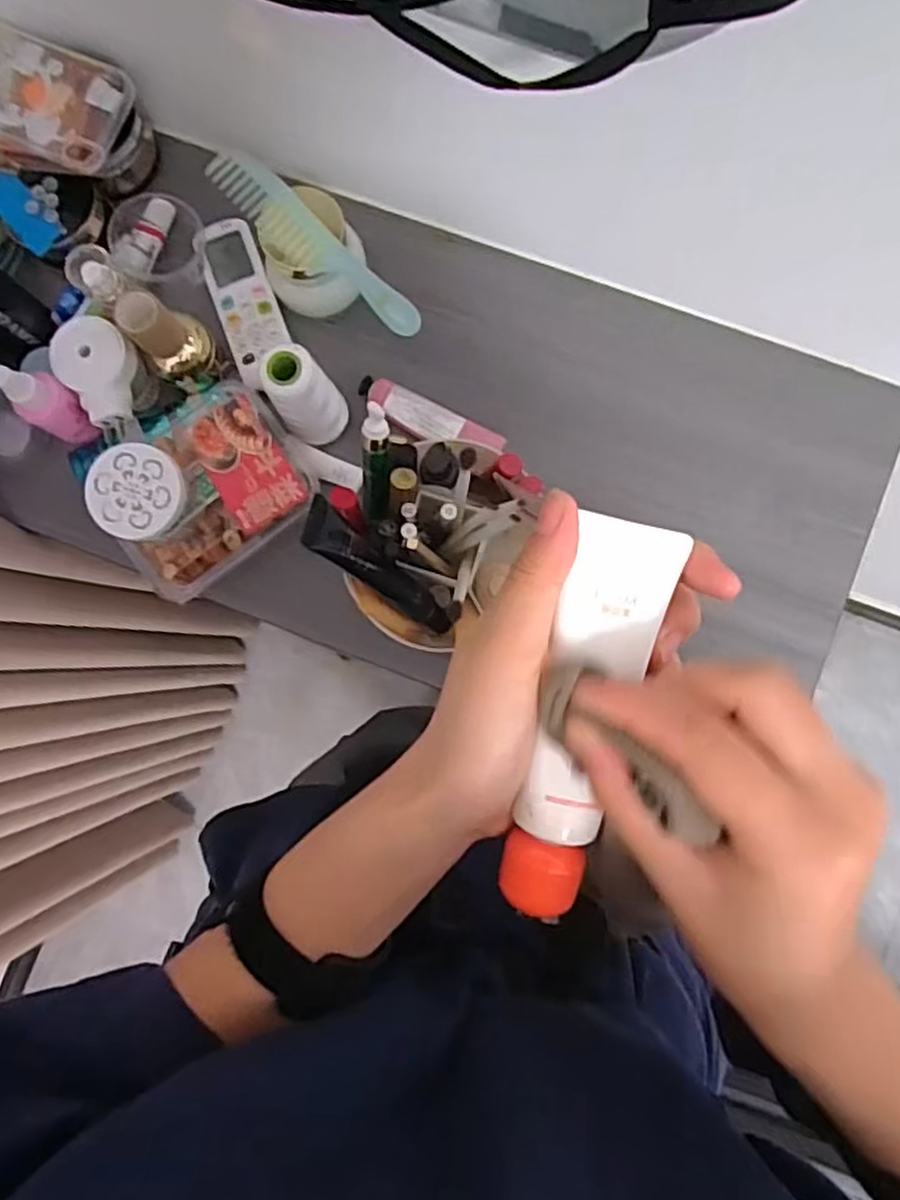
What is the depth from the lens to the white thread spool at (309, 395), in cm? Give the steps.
Opposite edges: (269, 351), (337, 440)
True span across the view ≈ 8.2 cm
Span in pixels = √((337 - 269)² + (440 - 351)²) = 112 px
Focal length ≈ 740 px
Distance from the camera = focal length · true span / span in pixels = 740 · 8.2 / 112 = 54.2 cm
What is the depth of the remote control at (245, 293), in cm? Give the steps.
Opposite edges: (204, 230), (261, 387)
True span across the view ≈ 13.4 cm
Span in pixels = √((261 - 204)² + (387 - 230)²) = 167 px
Distance from the camera = focal length · true span / span in pixels = 740 · 13.4 / 167 = 59.4 cm
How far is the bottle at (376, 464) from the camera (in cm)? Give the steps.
Opposite edges: (376, 403), (376, 526)
True span across the view ≈ 7.9 cm
Span in pixels = 526 - 403 = 123 px
Distance from the camera = focal length · true span / span in pixels = 740 · 7.9 / 123 = 47.5 cm
